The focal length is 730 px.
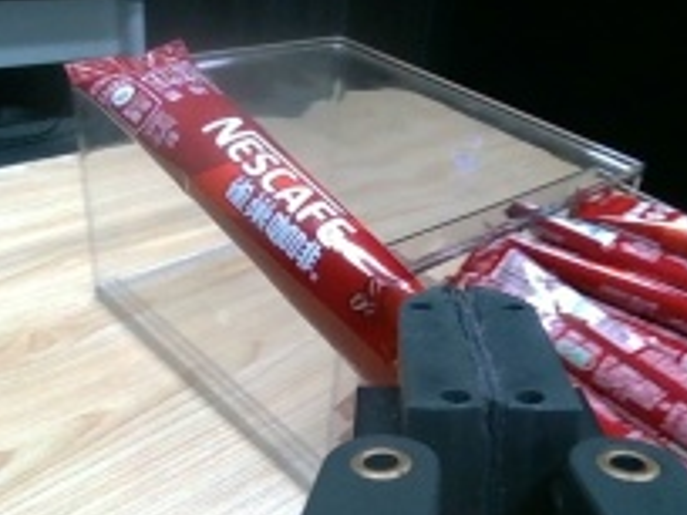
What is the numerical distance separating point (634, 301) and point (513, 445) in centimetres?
17.3

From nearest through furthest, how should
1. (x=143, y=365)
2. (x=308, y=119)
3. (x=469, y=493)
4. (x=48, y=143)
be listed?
1. (x=469, y=493)
2. (x=143, y=365)
3. (x=308, y=119)
4. (x=48, y=143)

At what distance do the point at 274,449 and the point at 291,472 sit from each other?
13 millimetres

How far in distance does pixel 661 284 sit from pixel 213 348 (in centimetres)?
16.9

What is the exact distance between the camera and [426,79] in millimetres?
365

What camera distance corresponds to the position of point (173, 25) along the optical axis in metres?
1.89

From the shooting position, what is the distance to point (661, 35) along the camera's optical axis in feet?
2.81

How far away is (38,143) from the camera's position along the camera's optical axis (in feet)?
5.84

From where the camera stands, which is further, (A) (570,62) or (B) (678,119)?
(A) (570,62)

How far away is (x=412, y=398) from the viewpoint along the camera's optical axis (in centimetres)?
7.9

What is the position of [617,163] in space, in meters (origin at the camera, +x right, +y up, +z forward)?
(0.114, 0.039, 0.300)

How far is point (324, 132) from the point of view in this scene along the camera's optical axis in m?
0.42

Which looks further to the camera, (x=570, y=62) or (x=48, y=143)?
(x=48, y=143)

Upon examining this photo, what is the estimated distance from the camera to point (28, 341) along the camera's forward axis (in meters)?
0.33

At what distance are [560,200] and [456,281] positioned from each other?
0.199 ft

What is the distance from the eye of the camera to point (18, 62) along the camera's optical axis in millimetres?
1553

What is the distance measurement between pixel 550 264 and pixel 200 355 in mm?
148

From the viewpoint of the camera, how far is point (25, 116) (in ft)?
6.16

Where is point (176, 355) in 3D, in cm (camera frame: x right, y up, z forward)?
(-7.2, -4.3, 32.1)

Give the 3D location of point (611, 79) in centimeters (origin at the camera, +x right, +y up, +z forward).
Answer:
(34.5, 22.9, 93.3)

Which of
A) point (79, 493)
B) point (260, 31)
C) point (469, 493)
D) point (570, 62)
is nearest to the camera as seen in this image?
point (469, 493)

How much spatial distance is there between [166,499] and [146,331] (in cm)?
9.1

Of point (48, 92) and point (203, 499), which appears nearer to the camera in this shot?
point (203, 499)
